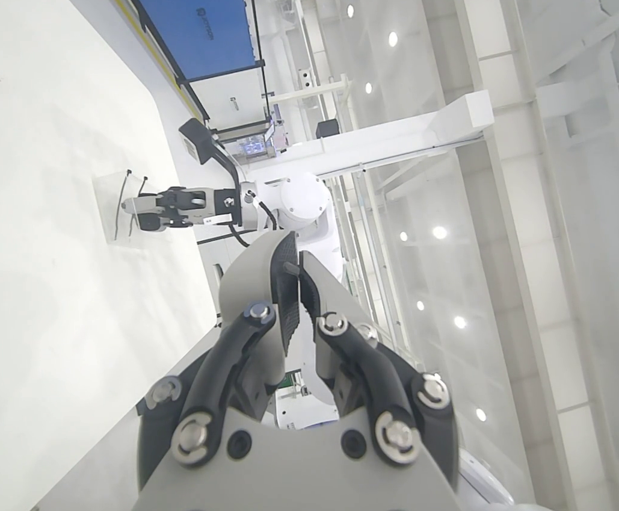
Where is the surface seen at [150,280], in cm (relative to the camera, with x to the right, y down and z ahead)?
(-27.0, 4.2, 45.7)

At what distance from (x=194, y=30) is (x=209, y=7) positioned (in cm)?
26.2

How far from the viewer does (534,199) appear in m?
2.367

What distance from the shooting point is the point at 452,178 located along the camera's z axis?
10.433ft

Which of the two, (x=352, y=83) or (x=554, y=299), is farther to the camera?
(x=352, y=83)

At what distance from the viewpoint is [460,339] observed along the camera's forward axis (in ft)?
12.287

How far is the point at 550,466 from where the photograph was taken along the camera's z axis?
9.391 ft

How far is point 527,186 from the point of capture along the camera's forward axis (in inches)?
92.86

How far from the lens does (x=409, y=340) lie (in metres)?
5.009

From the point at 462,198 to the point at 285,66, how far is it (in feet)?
10.899

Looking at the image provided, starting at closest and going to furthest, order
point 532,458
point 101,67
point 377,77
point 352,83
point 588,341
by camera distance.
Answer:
point 101,67, point 588,341, point 532,458, point 377,77, point 352,83

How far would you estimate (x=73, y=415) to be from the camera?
0.816 ft

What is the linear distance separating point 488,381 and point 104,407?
4144mm

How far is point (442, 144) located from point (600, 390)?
2.537 metres

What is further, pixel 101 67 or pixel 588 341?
pixel 588 341

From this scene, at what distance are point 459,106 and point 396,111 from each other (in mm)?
1443

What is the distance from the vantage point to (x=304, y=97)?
446.7 cm

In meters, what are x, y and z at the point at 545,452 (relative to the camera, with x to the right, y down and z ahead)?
(2.449, 2.031, 2.890)

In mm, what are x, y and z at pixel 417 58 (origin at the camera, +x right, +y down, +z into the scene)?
(1193, -2185, 3076)

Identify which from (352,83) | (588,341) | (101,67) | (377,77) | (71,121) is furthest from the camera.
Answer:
(352,83)

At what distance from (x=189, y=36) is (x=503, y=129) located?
2.702m

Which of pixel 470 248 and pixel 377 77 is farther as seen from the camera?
pixel 377 77

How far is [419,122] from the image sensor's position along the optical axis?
271.8 centimetres
